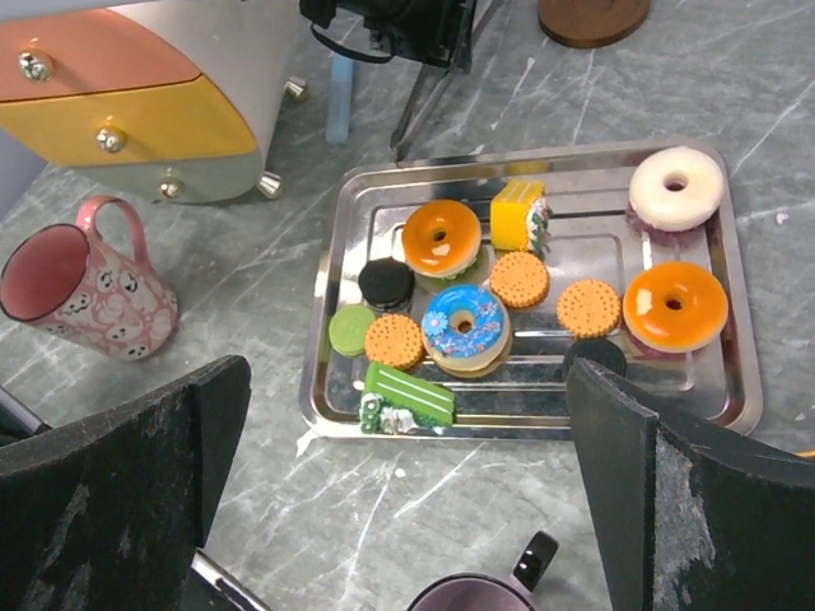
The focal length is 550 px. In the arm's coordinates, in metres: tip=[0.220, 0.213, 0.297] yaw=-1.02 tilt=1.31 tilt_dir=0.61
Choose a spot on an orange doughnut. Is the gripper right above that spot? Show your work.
Orange doughnut: at (674, 295)
Going straight down, the gripper lands at: (514, 487)
Gap right in the picture ≈ 0.127 m
Gap up in the picture ≈ 0.127 m
Picture right, in the arm's axes = (cos(yaw), sin(yaw)) = (cos(-1.02), sin(-1.02)) = (0.523, -0.852)
Picture up, in the arm's axes = (-sin(yaw), cos(yaw)) = (0.852, 0.523)
Move = gap right * picture right + gap up * picture up = 0.127 * (0.523, -0.852) + 0.127 * (0.852, 0.523) = (0.175, -0.042) m
Target = tip + move = (0.220, 0.213) + (0.175, -0.042) = (0.395, 0.171) m
Length of the move = sqrt(0.175^2 + (-0.042)^2) = 0.180 m
Lined up (within 0.02 m)? 0.180 >= 0.02, so no
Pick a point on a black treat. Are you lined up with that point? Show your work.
Black treat: at (385, 279)
Going straight down, the gripper lands at: (514, 487)
Gap right in the picture ≈ -0.100 m
Gap up in the picture ≈ 0.174 m
Picture right, in the arm's axes = (cos(yaw), sin(yaw)) = (cos(-1.02), sin(-1.02)) = (0.523, -0.852)
Picture up, in the arm's axes = (-sin(yaw), cos(yaw)) = (0.852, 0.523)
Move = gap right * picture right + gap up * picture up = -0.100 * (0.523, -0.852) + 0.174 * (0.852, 0.523) = (0.096, 0.176) m
Target = tip + move = (0.220, 0.213) + (0.096, 0.176) = (0.316, 0.389) m
Length of the move = sqrt(0.096^2 + 0.176^2) = 0.200 m
Lined up (within 0.02 m)? 0.200 >= 0.02, so no
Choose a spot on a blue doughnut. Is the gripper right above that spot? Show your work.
Blue doughnut: at (467, 302)
Going straight down, the gripper lands at: (514, 487)
Gap right in the picture ≈ -0.024 m
Gap up in the picture ≈ 0.136 m
Picture right, in the arm's axes = (cos(yaw), sin(yaw)) = (cos(-1.02), sin(-1.02)) = (0.523, -0.852)
Picture up, in the arm's axes = (-sin(yaw), cos(yaw)) = (0.852, 0.523)
Move = gap right * picture right + gap up * picture up = -0.024 * (0.523, -0.852) + 0.136 * (0.852, 0.523) = (0.103, 0.092) m
Target = tip + move = (0.220, 0.213) + (0.103, 0.092) = (0.323, 0.305) m
Length of the move = sqrt(0.103^2 + 0.092^2) = 0.138 m
Lined up (within 0.02 m)? 0.138 >= 0.02, so no
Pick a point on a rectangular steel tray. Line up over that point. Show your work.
Rectangular steel tray: at (510, 404)
Going straight down, the gripper lands at: (514, 487)
Gap right in the picture ≈ 0.000 m
Gap up in the picture ≈ 0.062 m
Picture right, in the arm's axes = (cos(yaw), sin(yaw)) = (cos(-1.02), sin(-1.02)) = (0.523, -0.852)
Picture up, in the arm's axes = (-sin(yaw), cos(yaw)) = (0.852, 0.523)
Move = gap right * picture right + gap up * picture up = 0.000 * (0.523, -0.852) + 0.062 * (0.852, 0.523) = (0.053, 0.032) m
Target = tip + move = (0.220, 0.213) + (0.053, 0.032) = (0.273, 0.245) m
Length of the move = sqrt(0.053^2 + 0.032^2) = 0.062 m
Lined up before the move (within 0.02 m)? 0.062 >= 0.02, so no
